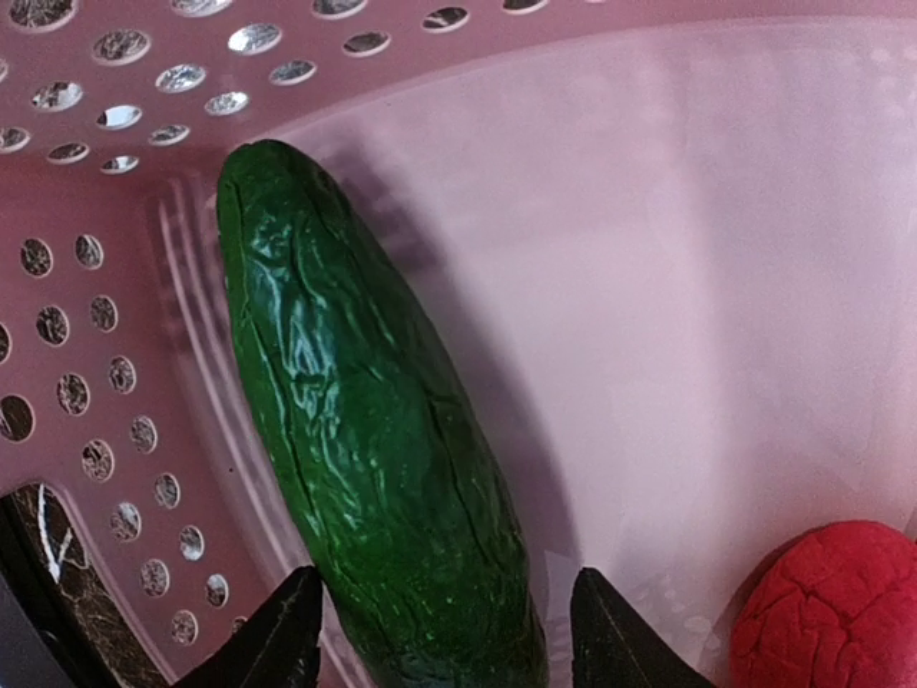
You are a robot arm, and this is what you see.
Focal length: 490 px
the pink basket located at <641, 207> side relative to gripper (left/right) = right
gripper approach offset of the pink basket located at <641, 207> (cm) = 4.0
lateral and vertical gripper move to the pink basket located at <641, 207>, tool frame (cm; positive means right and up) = [4.2, 7.2]
